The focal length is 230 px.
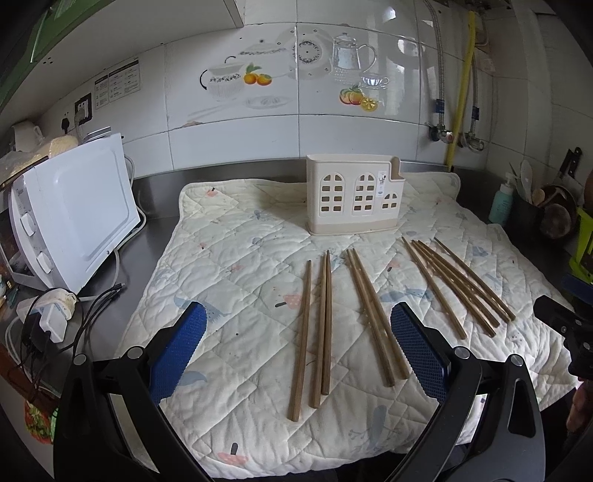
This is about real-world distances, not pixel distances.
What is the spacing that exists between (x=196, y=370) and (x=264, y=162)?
1.503 feet

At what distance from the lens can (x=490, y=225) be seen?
0.435 metres

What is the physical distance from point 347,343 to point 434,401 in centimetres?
12.1

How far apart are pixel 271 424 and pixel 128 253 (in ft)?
1.509

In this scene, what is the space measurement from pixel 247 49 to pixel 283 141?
26.0cm

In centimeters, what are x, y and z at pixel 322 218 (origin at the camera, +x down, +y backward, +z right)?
(-4.0, -42.2, 4.4)

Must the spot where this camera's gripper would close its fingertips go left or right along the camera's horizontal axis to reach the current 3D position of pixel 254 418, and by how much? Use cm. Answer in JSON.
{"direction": "left", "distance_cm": 4.0}

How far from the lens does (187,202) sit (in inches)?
20.56

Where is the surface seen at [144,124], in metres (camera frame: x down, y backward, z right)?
(-0.302, -0.440, -0.403)

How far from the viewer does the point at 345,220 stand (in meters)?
0.427

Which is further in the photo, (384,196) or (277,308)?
(384,196)

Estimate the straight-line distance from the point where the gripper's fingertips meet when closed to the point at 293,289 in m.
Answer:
0.182

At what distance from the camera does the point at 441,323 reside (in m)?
0.239

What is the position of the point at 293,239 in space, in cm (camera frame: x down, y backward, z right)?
(-0.1, -42.3, -1.1)

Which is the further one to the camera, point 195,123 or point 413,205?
point 413,205

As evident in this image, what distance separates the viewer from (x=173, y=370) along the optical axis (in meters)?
0.068

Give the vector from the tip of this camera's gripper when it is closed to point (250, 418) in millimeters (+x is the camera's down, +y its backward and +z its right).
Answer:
(128, -28, -44)

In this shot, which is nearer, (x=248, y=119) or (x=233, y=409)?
(x=233, y=409)

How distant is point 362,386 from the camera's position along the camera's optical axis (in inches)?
7.31

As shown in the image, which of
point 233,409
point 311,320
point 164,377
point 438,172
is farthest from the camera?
point 438,172

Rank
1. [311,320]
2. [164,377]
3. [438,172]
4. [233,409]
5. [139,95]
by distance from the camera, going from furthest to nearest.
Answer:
1. [438,172]
2. [139,95]
3. [311,320]
4. [233,409]
5. [164,377]

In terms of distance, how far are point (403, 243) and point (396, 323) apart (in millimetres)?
341

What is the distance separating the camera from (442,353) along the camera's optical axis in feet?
0.205

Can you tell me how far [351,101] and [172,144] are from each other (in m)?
0.462

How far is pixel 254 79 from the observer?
0.430 meters

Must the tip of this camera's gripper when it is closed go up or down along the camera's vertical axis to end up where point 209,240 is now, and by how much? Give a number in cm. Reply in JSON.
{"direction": "up", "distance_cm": 3.4}

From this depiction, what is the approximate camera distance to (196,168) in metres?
0.509
